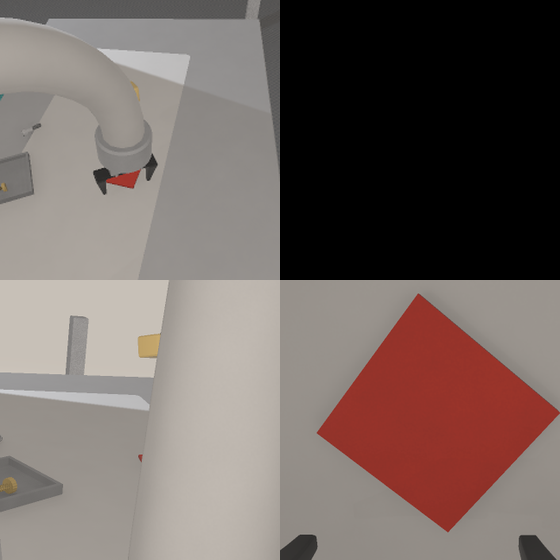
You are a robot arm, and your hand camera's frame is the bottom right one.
How far apart are the spot at pixel 343,413 and the tile located at 436,416 in real space, point to point?
Measured in 3D, the distance from the spot at pixel 343,413 to the tile located at 436,416 is 3 centimetres.
Could you work out the distance between the spot at pixel 451,489 and the spot at pixel 364,444?
The distance from the spot at pixel 451,489 to the spot at pixel 364,444 is 3 centimetres.
What distance is the tile located at 436,416 from the camera at?
The tile located at 436,416 lies at roughly 12 centimetres from the camera.
how far away is the spot at pixel 343,413 from the camera in this shot
From the viewpoint of this photo, the spot at pixel 343,413 is 12 centimetres away.
Estimate the distance between the camera and the spot at pixel 332,316.
The spot at pixel 332,316 lies at roughly 12 centimetres from the camera.
what is distance of the spot at pixel 364,444 to the camera
In camera coordinates, the spot at pixel 364,444 has a depth of 12 centimetres.
Work out how far the spot at pixel 339,295 is from the spot at pixel 531,462.
Taking depth into account, the spot at pixel 339,295 and the spot at pixel 531,462 are 8 centimetres apart.
